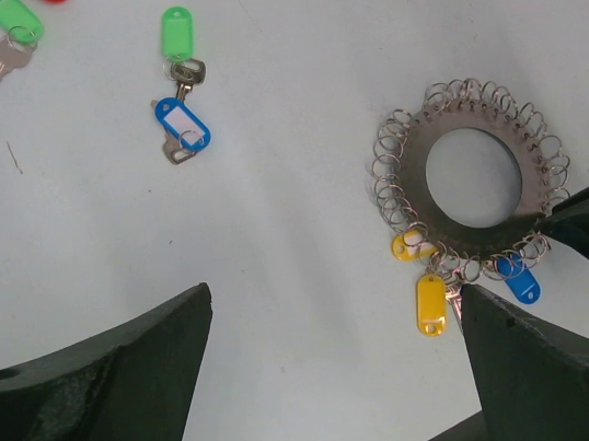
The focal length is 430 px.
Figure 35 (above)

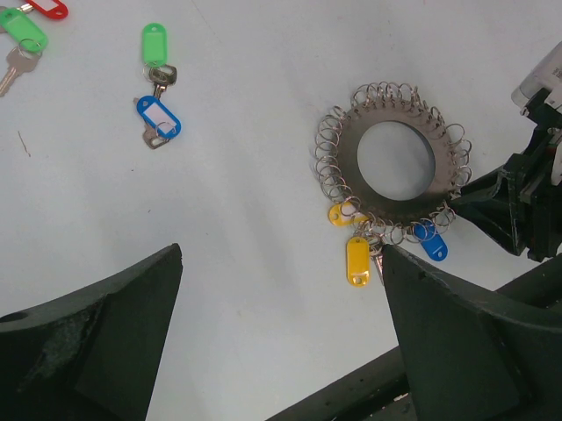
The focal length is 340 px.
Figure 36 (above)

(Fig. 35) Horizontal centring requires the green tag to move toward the right.
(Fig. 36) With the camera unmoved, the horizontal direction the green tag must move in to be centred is right.
